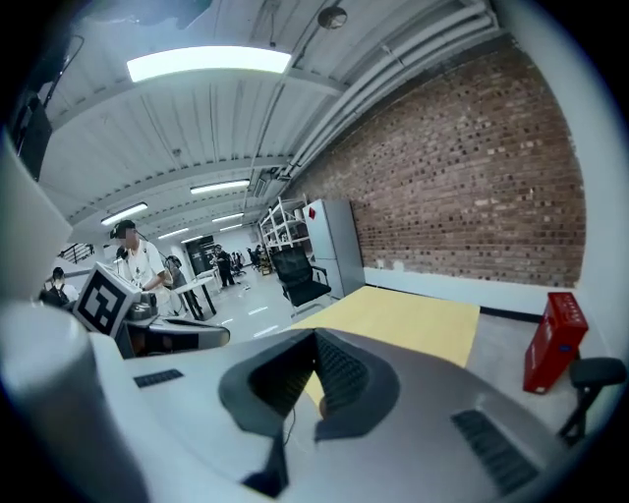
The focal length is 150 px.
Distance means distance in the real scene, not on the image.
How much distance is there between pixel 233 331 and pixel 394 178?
2.990m

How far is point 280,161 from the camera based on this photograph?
105.00 inches

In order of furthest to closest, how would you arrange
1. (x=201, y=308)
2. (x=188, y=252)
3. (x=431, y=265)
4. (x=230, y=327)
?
(x=188, y=252)
(x=201, y=308)
(x=230, y=327)
(x=431, y=265)

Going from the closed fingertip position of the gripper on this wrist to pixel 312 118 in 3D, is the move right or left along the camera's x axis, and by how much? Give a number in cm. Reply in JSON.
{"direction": "left", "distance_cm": 8.1}

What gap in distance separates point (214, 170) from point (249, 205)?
250.9 cm

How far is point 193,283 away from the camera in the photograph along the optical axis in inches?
96.02

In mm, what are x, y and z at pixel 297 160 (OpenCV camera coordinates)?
(-363, -1670, 2357)

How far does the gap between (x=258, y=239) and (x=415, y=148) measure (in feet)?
16.669

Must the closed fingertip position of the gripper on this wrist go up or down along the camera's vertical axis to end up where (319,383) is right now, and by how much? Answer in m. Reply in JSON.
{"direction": "down", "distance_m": 0.278}

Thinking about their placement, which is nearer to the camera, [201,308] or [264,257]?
[201,308]

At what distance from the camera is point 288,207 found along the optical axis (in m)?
3.279

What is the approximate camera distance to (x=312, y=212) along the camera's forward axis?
6.726 feet

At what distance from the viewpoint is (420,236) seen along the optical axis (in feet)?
4.759

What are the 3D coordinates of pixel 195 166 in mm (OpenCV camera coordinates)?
(-2132, -1540, 1920)

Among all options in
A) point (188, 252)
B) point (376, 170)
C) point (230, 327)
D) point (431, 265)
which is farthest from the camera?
point (188, 252)

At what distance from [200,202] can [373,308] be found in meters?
4.718

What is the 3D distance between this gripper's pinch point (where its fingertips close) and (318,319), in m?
0.573

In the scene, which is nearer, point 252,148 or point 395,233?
point 395,233

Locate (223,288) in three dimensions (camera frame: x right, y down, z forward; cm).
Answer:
(-310.2, 109.9, 436.2)

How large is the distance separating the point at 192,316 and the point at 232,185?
116.68 inches

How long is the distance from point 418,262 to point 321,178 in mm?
2094

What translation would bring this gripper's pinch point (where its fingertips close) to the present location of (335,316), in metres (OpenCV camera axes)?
(0.085, 0.218, 0.515)

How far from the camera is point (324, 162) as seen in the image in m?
2.322

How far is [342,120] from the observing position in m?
1.526

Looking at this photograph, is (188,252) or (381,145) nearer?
(381,145)

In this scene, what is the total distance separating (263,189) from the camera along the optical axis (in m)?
3.455

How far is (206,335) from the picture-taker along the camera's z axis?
14.6 centimetres
